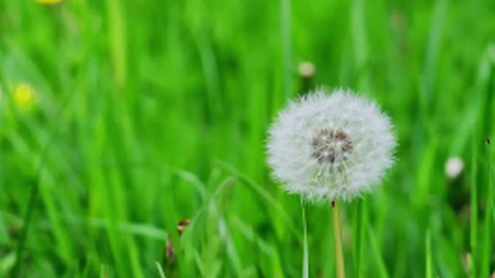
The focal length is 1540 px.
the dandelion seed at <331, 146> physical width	0.043 m
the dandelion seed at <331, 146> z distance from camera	0.519 m
